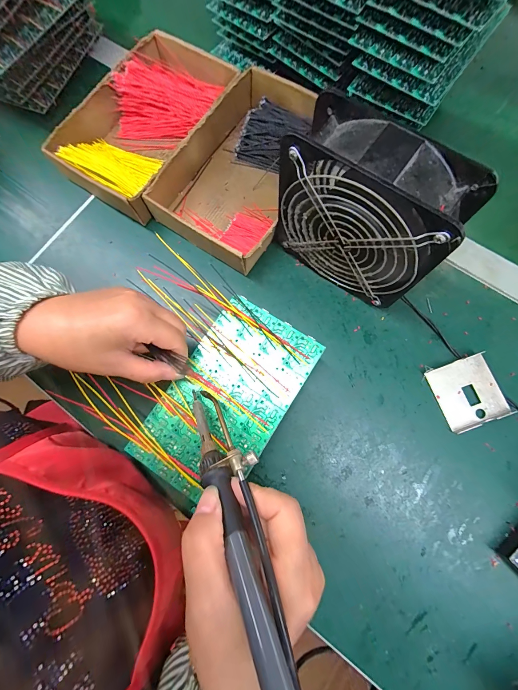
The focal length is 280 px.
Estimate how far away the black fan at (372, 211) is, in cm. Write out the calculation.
Endpoints: (281, 141), (463, 240)
Actual span: about 19.9 cm
Span in the image = sqrt((463 - 281)^2 + (240 - 141)^2) = 207 px
Distance from the camera = focal length * actual span / span in the image = 280 * 19.9 / 207 = 26.9 cm
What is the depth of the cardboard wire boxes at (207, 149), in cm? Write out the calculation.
Endpoints: (54, 128), (273, 237)
Actual span: about 31.6 cm
Span in the image = sqrt((273 - 54)^2 + (237 - 128)^2) = 245 px
Distance from the camera = focal length * actual span / span in the image = 280 * 31.6 / 245 = 36.1 cm
